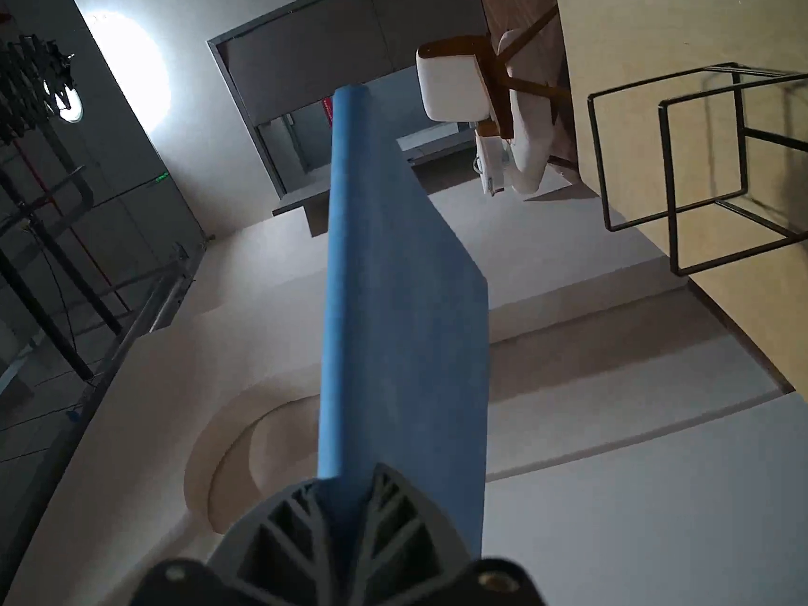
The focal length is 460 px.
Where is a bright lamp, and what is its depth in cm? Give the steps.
Pixel: (129, 60)
Opposite edges: (108, 11), (165, 116)
Span in pixels = sqrt((165 - 108)**2 + (116 - 11)**2) = 119 px
True span ~ 94.9 cm
Distance from the camera = focal length * true span / span in pixels = 460 * 94.9 / 119 = 366.8 cm
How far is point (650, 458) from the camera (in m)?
1.17
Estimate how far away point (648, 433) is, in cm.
141.3
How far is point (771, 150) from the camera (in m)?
0.30
